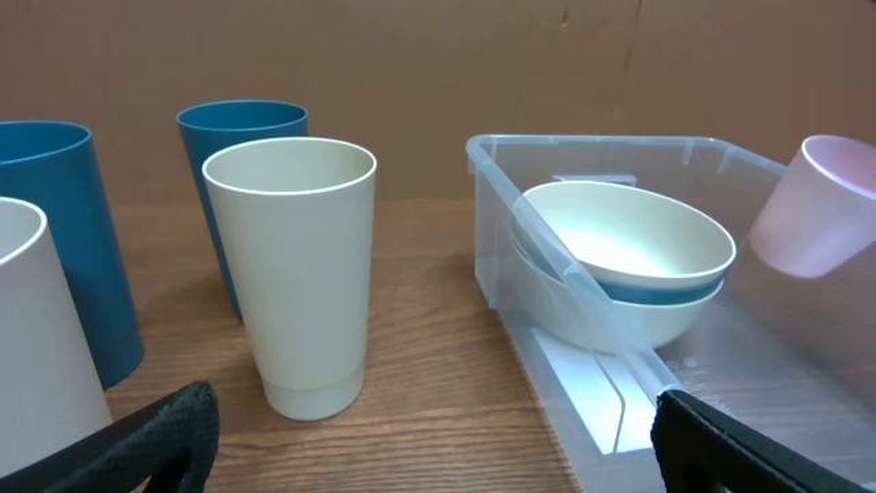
- If the gripper is at the image centre, which way, right or left, must it move in the image to reach the container seen at <771, 358>?
- right
- Which way should the wrist camera pan, right or left, to push the white bowl seen at <643, 240> out of the image soonest?
- left
- Splitting the photo down the middle, which half would be wrong to throw away if the part of the container seen at <771, 358> is needed, right or left?
- right
- Suppose the blue cup seen at <49, 175> is slid to the left in the camera's view while the gripper stays still. Relative to the gripper, is the blue cup seen at <49, 175> moving away from it or toward it?
- away from it
